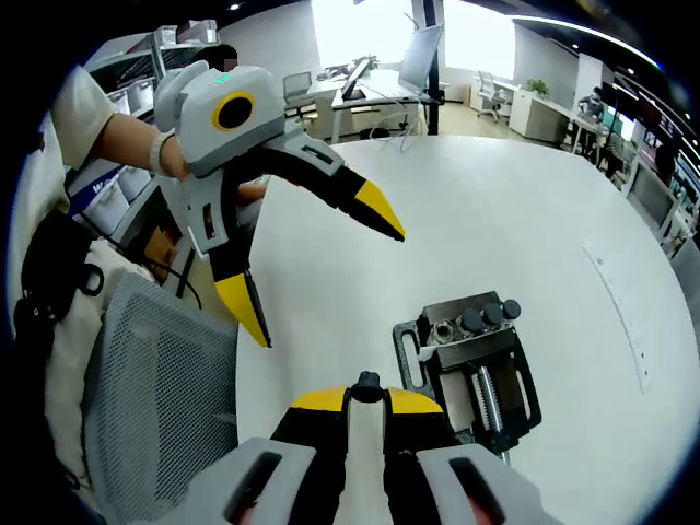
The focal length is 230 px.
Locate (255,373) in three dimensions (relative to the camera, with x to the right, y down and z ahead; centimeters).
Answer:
(-11.7, 10.8, 22.6)

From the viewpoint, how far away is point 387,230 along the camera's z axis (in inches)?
6.46

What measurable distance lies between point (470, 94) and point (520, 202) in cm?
428.6

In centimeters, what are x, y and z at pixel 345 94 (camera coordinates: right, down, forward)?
(-4.0, -50.2, 49.3)

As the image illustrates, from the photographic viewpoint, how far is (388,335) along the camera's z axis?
0.787ft

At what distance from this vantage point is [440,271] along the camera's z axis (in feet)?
0.91

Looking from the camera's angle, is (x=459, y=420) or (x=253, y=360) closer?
(x=459, y=420)

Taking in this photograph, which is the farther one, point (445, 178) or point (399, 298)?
point (445, 178)

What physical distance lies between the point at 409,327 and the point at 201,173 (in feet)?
0.77

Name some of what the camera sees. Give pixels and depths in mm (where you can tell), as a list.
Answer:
- small dark rubber stopper [365,381]: 123 mm
- vise [480,361]: 175 mm
- mesh chair [164,404]

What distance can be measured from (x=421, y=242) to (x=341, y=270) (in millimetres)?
116

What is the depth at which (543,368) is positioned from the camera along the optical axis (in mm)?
189

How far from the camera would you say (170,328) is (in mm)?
192

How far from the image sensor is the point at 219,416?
0.693ft

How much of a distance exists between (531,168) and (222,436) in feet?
2.62

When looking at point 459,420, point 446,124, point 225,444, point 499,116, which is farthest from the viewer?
point 499,116

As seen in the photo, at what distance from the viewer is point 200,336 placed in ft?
0.73

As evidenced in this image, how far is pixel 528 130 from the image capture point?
7.099 ft
